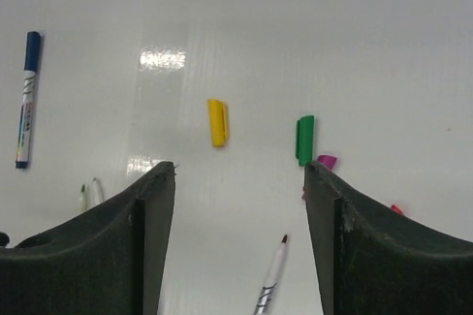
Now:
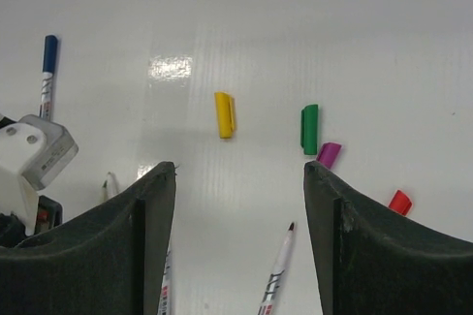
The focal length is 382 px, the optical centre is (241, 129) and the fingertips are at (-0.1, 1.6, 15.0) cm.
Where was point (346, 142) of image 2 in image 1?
[341, 155]
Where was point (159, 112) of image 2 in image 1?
[149, 117]
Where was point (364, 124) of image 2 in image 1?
[360, 137]
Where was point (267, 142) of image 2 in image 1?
[260, 153]
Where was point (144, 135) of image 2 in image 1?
[133, 140]
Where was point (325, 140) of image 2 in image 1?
[320, 152]
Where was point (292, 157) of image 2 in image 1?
[286, 169]
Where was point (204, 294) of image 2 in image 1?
[194, 305]
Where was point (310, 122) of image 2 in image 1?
[306, 133]
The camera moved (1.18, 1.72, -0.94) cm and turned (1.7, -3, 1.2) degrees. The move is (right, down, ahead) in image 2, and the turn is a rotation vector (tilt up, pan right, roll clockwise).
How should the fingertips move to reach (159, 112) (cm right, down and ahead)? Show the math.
In image 1: (149, 117)
Lens distortion: small
With the camera's turn undone = (149, 117) rotated by (-1.7, 3, -1.2) degrees = (170, 130)
Parallax in y = 130 - 112 = 18 px
Pixels from centre = 130 - 129 = 1 px
Depth = (focal length * move down - pixels from centre * move ahead) / parallax = (382 * 1.72 - 1 * (-0.94)) / 18 = (657.04 - (-0.94)) / 18 = 657.98 / 18 = 36.6 cm
Right of the camera = (x - centre x) * depth / focal length = (159 - 241) * 36.6 / 382 = -7.9 cm
Down from the camera = (y - centre y) * depth / focal length = (112 - 129) * 36.6 / 382 = -1.6 cm
Offset = (right, down, depth) - fingertips = (-7.9, -1.6, 36.6) - (-0.1, 1.6, 15.0) = (-7.8, -3.2, 21.6) cm
Between the fingers? no
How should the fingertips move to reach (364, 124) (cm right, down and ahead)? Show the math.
In image 1: (360, 137)
Lens distortion: small
With the camera's turn undone = (360, 137) rotated by (-1.7, 3, -1.2) degrees = (383, 146)
Parallax in y = 146 - 124 = 22 px
Pixels from centre = 146 - 129 = 17 px
Depth = (focal length * move down - pixels from centre * move ahead) / parallax = (382 * 1.72 - 17 * (-0.94)) / 22 = (657.04 - (-15.98)) / 22 = 673.02 / 22 = 30.6 cm
Right of the camera = (x - centre x) * depth / focal length = (364 - 241) * 30.6 / 382 = 9.9 cm
Down from the camera = (y - centre y) * depth / focal length = (124 - 129) * 30.6 / 382 = -0.4 cm
Offset = (right, down, depth) - fingertips = (9.9, -0.4, 30.6) - (-0.1, 1.6, 15.0) = (10.0, -2.0, 15.6) cm
Between the fingers? no
